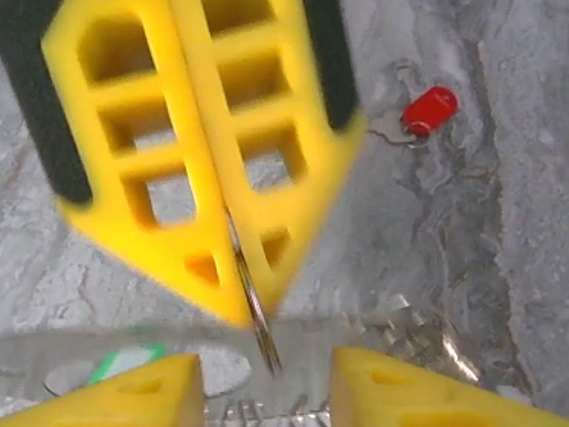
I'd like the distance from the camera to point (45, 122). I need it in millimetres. 86 mm.
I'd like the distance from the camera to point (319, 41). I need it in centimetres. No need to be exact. 9 cm.
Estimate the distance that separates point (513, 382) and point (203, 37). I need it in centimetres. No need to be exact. 29 cm.
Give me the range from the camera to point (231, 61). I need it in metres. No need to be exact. 0.09 m.
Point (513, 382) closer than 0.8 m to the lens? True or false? True.
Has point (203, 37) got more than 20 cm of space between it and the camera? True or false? False.
